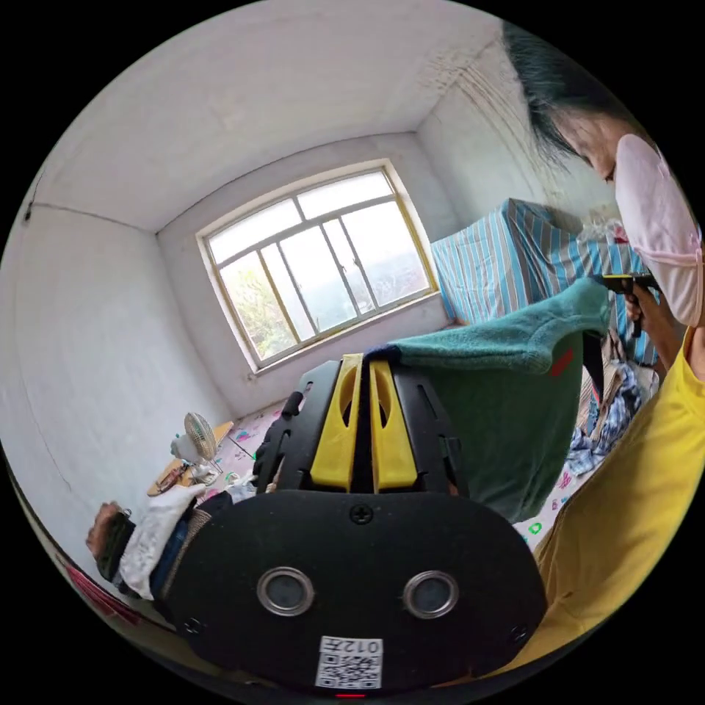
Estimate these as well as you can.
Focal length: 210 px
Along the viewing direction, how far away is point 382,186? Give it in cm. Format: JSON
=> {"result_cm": 215.0}
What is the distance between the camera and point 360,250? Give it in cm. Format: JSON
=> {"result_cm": 234.2}
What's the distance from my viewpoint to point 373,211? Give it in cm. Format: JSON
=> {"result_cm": 223.1}
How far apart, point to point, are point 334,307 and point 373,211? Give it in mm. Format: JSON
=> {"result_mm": 1359}
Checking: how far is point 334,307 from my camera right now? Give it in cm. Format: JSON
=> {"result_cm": 248.4}
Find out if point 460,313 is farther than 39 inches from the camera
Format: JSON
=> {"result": true}
